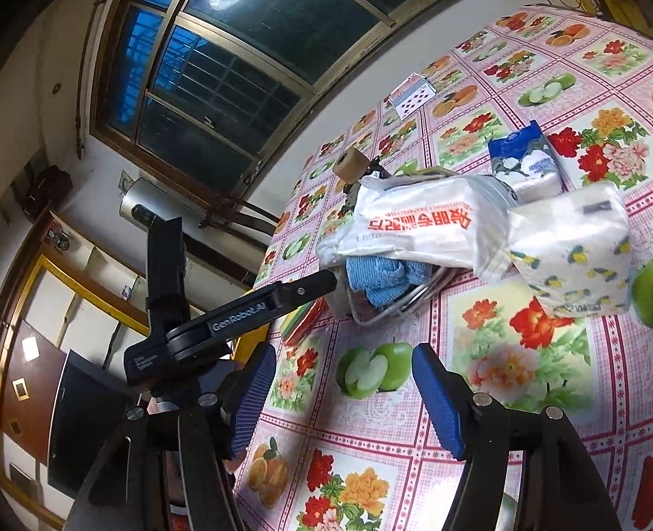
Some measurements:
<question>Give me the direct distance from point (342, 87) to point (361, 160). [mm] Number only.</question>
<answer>1261</answer>
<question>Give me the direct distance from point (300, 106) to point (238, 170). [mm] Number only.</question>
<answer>750</answer>
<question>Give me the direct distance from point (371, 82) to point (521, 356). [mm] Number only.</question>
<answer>1416</answer>
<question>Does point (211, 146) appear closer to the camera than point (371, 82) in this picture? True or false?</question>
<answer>False.</answer>
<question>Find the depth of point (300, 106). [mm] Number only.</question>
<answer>1440</answer>
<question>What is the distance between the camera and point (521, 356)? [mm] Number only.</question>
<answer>115</answer>
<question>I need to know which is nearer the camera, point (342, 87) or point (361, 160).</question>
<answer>point (361, 160)</answer>
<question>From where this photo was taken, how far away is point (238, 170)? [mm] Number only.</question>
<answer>1926</answer>
